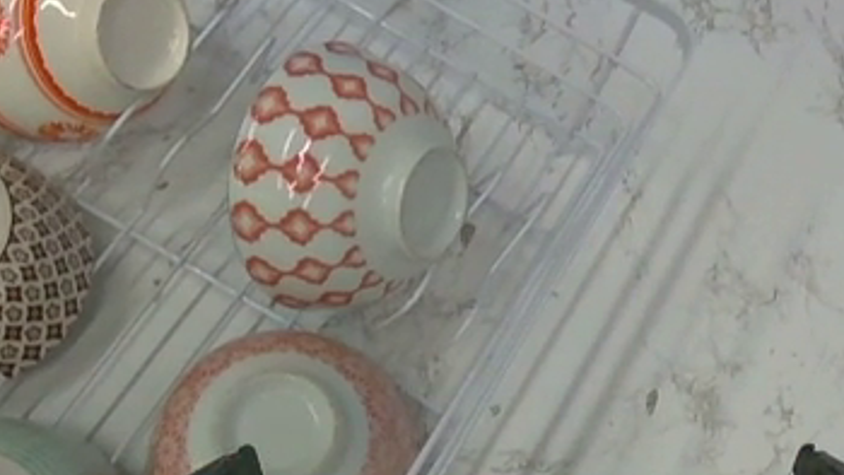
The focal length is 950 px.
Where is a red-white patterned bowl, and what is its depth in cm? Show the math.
Position in the image: (343, 172)
Endpoints: (298, 51), (380, 298)
Apparent size = sqrt((380 - 298)^2 + (298 - 51)^2) = 260 px
Actual size: about 10.4 cm
Depth = focal length * actual size / apparent size = 950 * 10.4 / 260 = 38.0 cm
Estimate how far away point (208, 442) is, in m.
0.36
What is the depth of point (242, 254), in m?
0.38
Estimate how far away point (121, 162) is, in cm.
47.2
